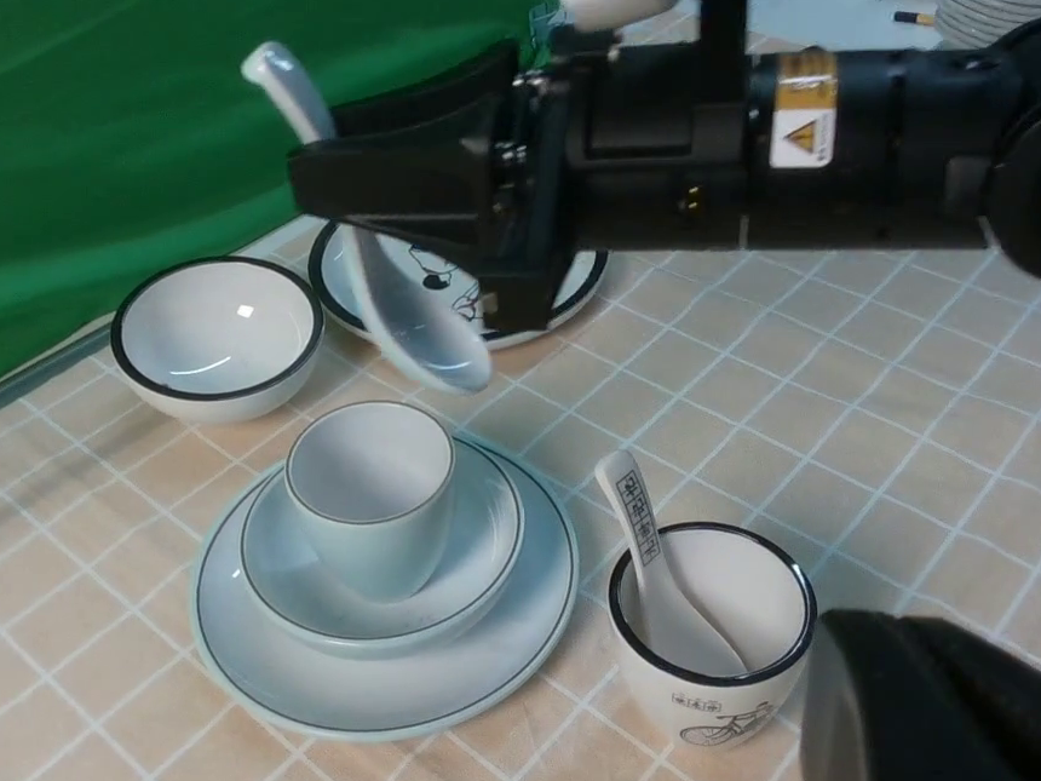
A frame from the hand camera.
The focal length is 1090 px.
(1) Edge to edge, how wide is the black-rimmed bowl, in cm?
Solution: approximately 11.1 centimeters
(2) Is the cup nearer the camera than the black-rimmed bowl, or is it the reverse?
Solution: the cup
